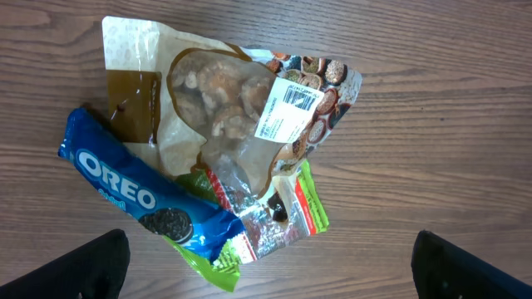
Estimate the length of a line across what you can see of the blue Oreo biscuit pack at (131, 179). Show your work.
Real size: about 17.9 cm
Endpoints: (65, 133), (223, 244)
Size in the image = sqrt((223 - 65)^2 + (244 - 133)^2) = 193 px
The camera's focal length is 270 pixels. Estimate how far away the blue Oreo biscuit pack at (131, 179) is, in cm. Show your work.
Distance = focal length * real size / size in the image = 270 * 17.9 / 193 = 25.0 cm
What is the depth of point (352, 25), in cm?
27.5
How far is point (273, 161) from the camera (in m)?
0.216
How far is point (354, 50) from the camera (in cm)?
28.3
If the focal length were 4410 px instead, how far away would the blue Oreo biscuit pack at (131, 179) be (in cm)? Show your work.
Distance = focal length * real size / size in the image = 4410 * 17.9 / 193 = 409.0 cm
